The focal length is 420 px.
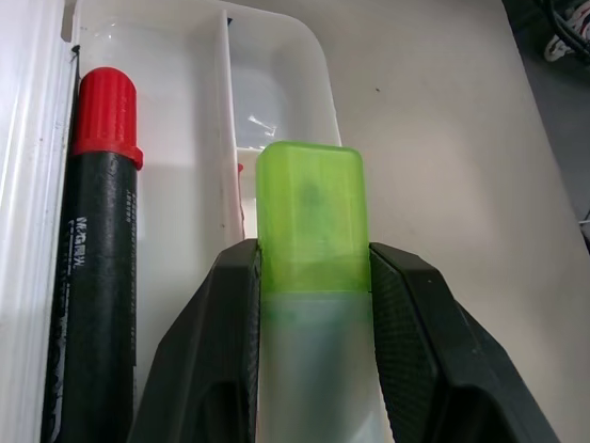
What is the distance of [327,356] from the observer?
8.5 cm

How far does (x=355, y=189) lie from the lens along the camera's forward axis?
98 mm

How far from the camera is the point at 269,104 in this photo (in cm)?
15.5

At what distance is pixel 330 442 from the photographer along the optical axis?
82 mm

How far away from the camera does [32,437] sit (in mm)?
83

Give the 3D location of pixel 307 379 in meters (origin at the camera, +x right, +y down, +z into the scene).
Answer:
(0.003, 0.032, 0.084)

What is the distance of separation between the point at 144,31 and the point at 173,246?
0.250ft

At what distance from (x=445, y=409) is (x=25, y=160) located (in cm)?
10.4

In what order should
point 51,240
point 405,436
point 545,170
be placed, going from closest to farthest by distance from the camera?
1. point 405,436
2. point 51,240
3. point 545,170

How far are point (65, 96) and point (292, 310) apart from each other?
3.32 inches

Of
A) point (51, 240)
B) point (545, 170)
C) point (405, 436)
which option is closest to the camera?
point (405, 436)

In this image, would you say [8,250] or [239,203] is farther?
[239,203]

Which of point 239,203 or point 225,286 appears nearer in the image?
point 225,286

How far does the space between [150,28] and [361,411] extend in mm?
135

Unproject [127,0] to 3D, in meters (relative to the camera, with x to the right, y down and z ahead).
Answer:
(-0.054, -0.072, 0.134)

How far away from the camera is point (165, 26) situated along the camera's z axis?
5.68 inches

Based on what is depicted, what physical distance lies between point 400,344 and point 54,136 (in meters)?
0.10

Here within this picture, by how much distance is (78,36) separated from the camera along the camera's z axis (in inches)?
4.76

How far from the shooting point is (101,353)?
0.09 m

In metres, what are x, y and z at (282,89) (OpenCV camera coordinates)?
(-0.005, -0.050, 0.158)

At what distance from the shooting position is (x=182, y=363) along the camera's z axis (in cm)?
6.1

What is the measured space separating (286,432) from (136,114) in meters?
0.10

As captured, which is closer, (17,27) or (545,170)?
(17,27)
